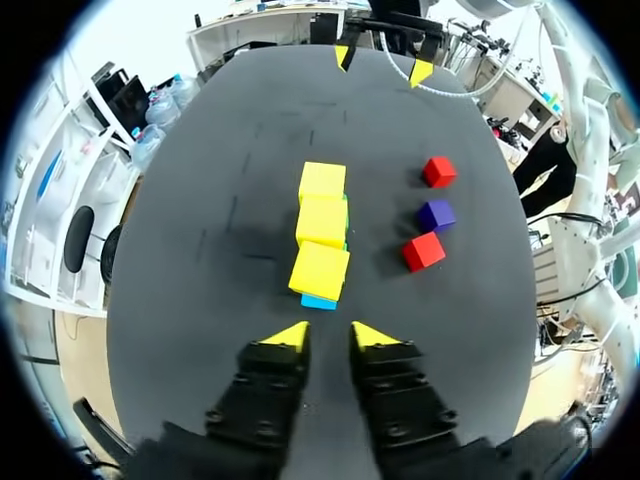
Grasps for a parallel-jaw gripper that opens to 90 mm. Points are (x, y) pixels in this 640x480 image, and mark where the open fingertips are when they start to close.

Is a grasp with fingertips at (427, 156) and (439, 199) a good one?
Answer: Yes

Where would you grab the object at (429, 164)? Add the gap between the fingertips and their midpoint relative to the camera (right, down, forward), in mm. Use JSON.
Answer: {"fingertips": [[411, 174], [457, 178]], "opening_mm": 80, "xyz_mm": [147, -94, 252]}

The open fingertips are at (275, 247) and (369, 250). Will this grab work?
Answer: Yes

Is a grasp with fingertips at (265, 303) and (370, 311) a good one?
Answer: No

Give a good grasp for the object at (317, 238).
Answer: [[288, 237], [356, 239]]

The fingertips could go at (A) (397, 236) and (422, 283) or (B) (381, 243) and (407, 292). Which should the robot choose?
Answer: A

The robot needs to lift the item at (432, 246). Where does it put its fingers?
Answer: [[404, 224], [436, 284]]

